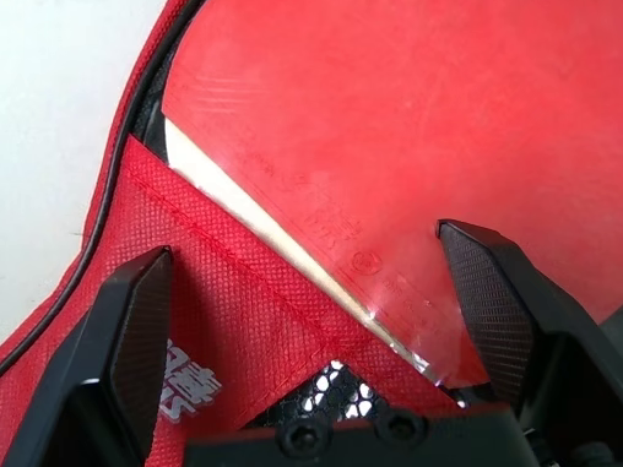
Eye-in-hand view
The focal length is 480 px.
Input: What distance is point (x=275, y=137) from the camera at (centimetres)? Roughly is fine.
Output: 14 centimeters.
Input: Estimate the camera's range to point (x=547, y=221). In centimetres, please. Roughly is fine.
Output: 13 centimeters.
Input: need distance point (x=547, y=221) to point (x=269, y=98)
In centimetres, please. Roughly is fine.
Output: 9 centimeters.
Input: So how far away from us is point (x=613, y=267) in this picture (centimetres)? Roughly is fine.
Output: 13 centimeters.
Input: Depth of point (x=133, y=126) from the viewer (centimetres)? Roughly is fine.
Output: 14 centimeters.
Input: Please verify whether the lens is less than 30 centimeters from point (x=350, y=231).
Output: Yep.
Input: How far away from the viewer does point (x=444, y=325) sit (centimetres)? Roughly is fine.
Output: 13 centimeters.
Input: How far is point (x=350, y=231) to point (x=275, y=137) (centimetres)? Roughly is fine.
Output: 4 centimeters.
